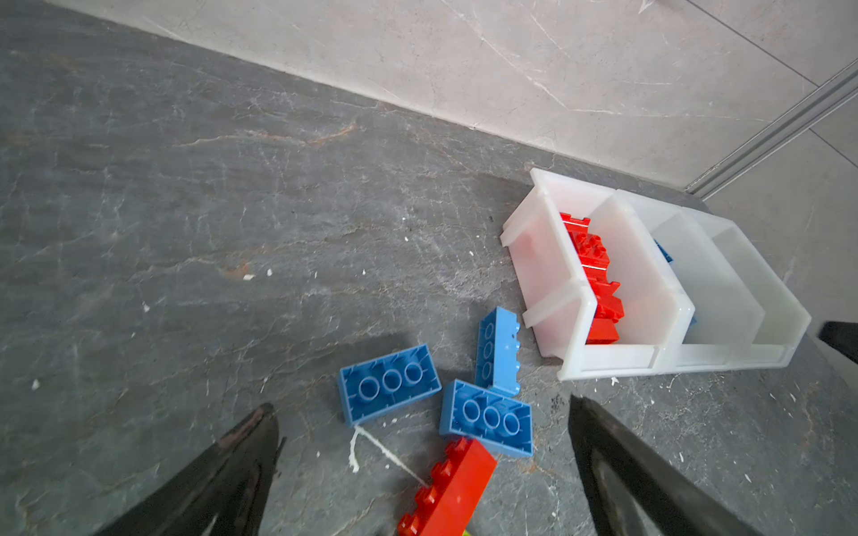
As seen in the picture, which way should the gripper move horizontally to close the gap between itself and the red lego at <448, 501>?
right
Answer up or down. In the frame, which way is the blue brick at <484, 416> from the red lego at <448, 501>?
up
On which side of the gripper's jaws does the blue brick at <484, 416> appear in the photo, left or right?
right
Is a 0.2 metres forward movement of the gripper going to overshoot the blue brick at <484, 416> with the fingertips? Write 1 for yes and 0 for no.
1
